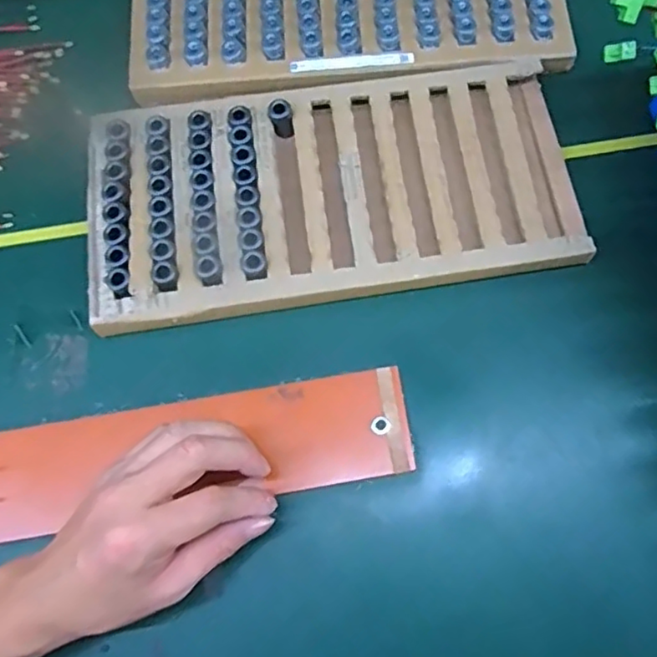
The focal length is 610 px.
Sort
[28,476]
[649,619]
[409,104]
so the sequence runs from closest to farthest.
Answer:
[649,619] → [28,476] → [409,104]

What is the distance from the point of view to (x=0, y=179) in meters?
0.518

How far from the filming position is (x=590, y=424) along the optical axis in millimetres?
421

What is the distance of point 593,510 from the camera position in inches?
15.93

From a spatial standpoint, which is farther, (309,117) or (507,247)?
(309,117)

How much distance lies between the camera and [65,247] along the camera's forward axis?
1.597 ft

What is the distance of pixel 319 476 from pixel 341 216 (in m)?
0.187

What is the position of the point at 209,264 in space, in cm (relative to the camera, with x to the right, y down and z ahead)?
(-8.1, -4.6, 43.7)

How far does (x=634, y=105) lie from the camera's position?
0.477 m

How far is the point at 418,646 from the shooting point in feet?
1.296

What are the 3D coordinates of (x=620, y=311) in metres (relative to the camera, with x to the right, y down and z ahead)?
(0.215, -0.013, 0.433)

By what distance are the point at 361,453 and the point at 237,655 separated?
144mm

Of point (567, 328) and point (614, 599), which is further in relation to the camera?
point (567, 328)

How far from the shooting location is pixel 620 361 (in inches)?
16.73

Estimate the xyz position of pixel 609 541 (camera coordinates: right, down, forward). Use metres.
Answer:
(0.187, 0.140, 0.396)

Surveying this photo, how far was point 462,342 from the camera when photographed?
44.3cm

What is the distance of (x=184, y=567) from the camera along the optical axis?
0.368 metres

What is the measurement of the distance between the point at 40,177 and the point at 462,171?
13.16 inches

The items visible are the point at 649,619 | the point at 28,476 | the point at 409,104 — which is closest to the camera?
the point at 649,619

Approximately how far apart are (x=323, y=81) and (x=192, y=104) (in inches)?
4.10

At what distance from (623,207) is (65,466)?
44.3 cm

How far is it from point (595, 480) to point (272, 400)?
0.228 meters
